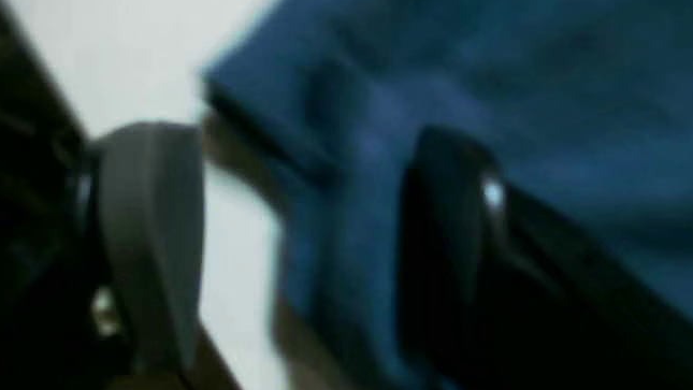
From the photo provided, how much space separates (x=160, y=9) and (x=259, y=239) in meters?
0.08

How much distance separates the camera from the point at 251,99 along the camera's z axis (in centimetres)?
14.1

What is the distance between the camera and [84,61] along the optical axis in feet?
0.56

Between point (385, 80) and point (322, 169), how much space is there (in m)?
0.03

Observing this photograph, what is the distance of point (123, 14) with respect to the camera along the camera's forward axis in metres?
0.17

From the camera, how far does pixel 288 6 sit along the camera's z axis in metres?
0.14

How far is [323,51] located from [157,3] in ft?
0.21

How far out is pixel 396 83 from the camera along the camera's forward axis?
140mm

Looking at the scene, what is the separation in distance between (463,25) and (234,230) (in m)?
0.08

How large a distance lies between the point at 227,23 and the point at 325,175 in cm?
6.2

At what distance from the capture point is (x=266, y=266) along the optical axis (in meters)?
0.15

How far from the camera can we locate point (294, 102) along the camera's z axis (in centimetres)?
13.9

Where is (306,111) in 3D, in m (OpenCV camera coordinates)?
(-0.010, -0.020, 0.139)

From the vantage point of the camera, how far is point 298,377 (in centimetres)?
14.8

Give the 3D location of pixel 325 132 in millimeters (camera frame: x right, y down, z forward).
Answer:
(-5, -14, 136)

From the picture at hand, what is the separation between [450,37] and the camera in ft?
0.47

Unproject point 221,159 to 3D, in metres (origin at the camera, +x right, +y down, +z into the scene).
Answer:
(-0.034, -0.009, 0.158)
